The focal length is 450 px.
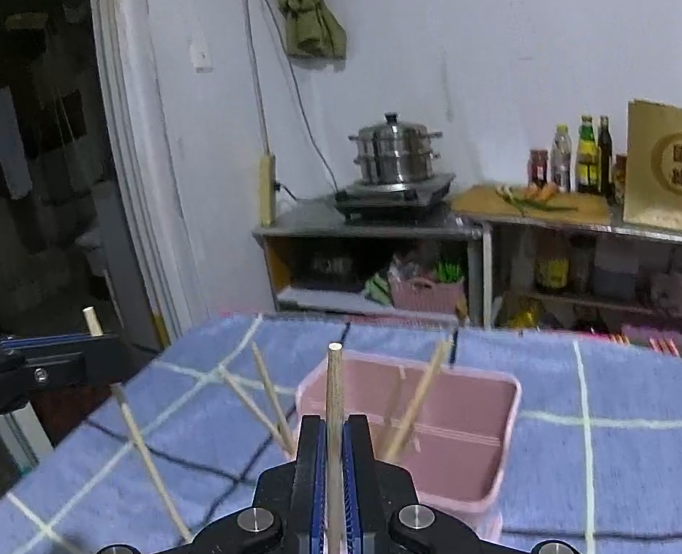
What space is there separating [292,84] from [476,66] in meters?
0.67

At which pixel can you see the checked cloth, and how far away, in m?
(625, 484), 0.316 m

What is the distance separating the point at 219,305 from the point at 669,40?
5.744 ft

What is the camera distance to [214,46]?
1242 mm

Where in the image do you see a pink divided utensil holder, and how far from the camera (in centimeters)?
(468,470), 26.9 centimeters

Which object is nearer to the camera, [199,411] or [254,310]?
[199,411]

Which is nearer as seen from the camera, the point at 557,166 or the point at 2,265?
the point at 557,166

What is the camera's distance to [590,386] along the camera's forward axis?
46.1 centimetres

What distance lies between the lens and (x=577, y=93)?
127.2cm

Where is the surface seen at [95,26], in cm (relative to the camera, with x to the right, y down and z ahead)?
(-75.1, -80.3, 109.2)

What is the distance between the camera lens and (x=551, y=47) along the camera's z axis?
1.25m

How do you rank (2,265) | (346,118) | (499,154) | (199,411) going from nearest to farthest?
(199,411)
(499,154)
(346,118)
(2,265)

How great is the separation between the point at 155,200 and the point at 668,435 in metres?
1.28

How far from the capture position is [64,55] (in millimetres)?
2302

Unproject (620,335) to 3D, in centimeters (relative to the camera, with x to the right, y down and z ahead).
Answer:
(97.0, 18.0, 133.5)

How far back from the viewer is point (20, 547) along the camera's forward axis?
309mm

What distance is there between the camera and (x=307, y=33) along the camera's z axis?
1.52 metres

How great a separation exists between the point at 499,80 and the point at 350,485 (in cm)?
159.1

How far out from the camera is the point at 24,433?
867 mm
